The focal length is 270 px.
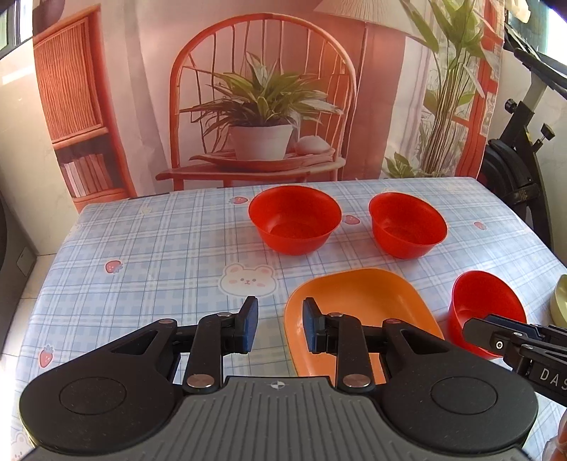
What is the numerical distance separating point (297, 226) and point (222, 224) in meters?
0.100

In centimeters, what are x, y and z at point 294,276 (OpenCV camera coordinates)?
(2.0, 4.1, 28.2)

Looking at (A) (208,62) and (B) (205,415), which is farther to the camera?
(A) (208,62)

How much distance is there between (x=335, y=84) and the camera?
1.481 ft

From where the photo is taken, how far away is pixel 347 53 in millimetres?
405

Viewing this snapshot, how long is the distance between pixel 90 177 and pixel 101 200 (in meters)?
0.066

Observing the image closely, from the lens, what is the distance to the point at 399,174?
2.062ft

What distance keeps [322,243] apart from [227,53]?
1.230ft

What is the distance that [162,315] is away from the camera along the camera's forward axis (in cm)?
23.9

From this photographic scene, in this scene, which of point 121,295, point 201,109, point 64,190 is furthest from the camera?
point 64,190

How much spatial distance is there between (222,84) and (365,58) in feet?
0.953

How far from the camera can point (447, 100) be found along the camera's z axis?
1.581ft

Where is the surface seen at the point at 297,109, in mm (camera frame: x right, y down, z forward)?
(42, -259, 479)

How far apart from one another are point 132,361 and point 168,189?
55.2cm

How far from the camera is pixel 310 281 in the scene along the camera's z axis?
23.3cm

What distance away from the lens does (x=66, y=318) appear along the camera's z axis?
21.9 cm

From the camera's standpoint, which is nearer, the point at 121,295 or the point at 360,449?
the point at 360,449

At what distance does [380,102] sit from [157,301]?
1.844 feet

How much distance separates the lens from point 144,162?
49.4 centimetres

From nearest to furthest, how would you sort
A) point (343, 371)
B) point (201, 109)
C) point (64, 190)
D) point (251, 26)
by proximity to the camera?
1. point (343, 371)
2. point (251, 26)
3. point (201, 109)
4. point (64, 190)

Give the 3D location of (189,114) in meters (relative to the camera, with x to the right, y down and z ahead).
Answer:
(-0.167, -0.241, 0.448)

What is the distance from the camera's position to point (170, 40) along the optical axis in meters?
0.339

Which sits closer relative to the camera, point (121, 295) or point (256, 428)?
point (256, 428)
